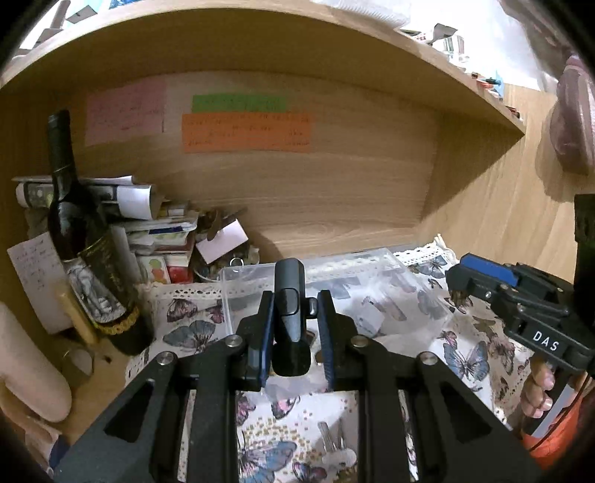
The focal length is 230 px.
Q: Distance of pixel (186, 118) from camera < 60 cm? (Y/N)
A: Y.
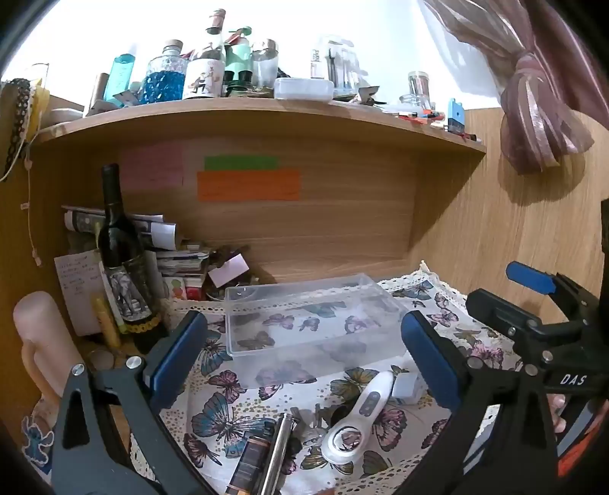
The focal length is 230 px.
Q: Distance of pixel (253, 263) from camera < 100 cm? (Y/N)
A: Y.
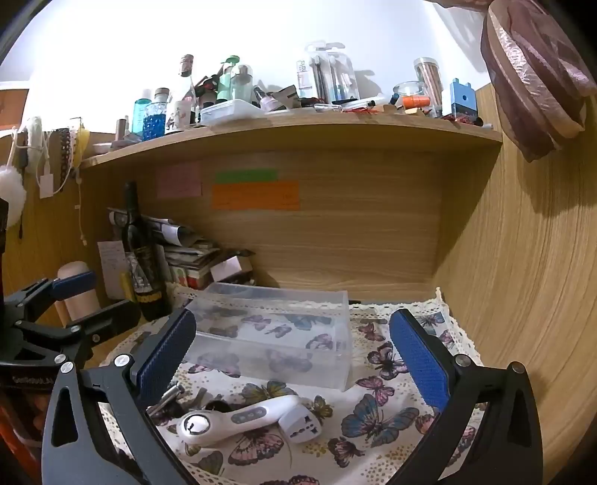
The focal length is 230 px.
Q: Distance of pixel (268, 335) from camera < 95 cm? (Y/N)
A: Y.
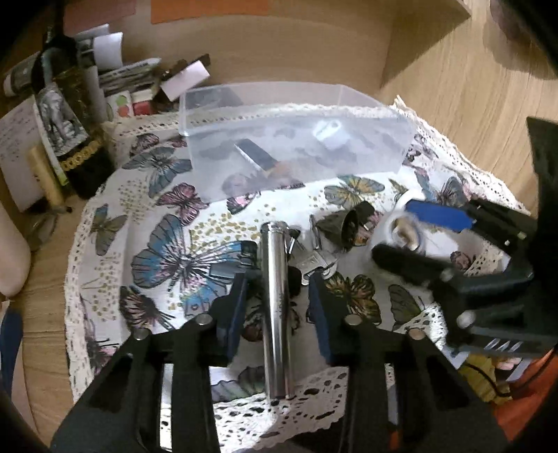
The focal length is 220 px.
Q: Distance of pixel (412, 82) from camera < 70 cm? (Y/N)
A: Y.
